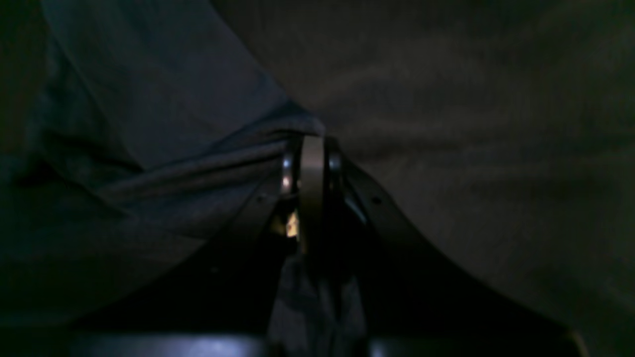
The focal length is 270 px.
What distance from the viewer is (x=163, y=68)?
0.550 ft

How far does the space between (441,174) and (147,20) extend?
20.7 cm

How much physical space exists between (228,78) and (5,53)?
156 millimetres

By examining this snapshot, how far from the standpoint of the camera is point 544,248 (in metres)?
0.174

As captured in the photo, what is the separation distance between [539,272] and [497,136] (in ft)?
0.306

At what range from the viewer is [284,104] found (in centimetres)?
16.6

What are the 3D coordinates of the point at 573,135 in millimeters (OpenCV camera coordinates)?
(161, -28, 169)

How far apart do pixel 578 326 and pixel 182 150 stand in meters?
0.280

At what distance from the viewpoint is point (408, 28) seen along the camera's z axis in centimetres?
16.7

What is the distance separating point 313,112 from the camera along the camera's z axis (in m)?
0.172

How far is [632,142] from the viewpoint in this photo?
0.169 metres

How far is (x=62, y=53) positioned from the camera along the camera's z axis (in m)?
0.168

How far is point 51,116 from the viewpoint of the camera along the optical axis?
0.166 m

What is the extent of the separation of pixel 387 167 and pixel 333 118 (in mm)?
46

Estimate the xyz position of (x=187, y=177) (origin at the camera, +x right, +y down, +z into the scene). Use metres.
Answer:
(-0.074, -0.001, 0.154)

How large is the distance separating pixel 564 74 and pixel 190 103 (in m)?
0.233

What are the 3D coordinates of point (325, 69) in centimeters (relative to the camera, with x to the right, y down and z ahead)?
(0.5, -6.9, 17.0)

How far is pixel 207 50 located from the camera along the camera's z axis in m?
0.167
